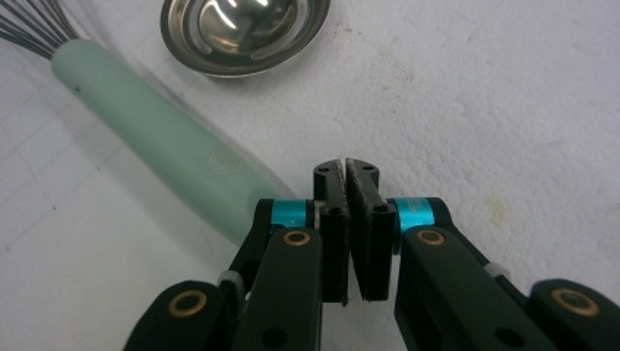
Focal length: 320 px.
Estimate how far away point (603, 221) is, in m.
0.101
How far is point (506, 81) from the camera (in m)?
0.120
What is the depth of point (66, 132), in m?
0.144
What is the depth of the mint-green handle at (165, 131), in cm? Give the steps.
Physical size ≈ 2.4 cm
Edge pixels: (143, 160), (181, 112)
Size in the image = √((181 − 143)² + (160 − 112)²) = 61 px
Depth = focal length × physical size / size in the image = 320 × 2.4 / 61 = 12.6 cm
